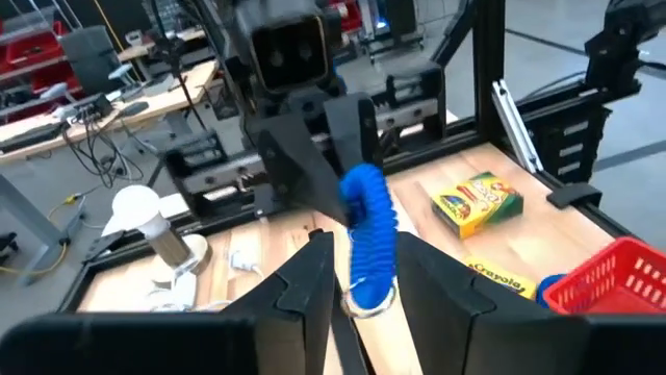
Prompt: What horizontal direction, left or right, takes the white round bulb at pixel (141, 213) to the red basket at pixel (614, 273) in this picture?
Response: right

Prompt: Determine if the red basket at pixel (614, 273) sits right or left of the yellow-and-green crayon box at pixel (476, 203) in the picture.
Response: right

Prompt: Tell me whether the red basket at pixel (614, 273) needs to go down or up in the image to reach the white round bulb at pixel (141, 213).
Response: up

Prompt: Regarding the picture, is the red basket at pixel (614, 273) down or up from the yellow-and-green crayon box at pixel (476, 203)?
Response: down

